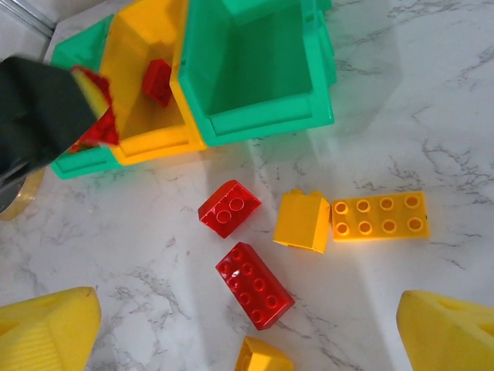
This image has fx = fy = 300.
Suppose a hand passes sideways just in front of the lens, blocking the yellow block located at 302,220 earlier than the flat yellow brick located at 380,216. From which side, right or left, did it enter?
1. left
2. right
1
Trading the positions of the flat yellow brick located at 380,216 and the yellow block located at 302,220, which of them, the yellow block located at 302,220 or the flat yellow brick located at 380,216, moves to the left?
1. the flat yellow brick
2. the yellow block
1
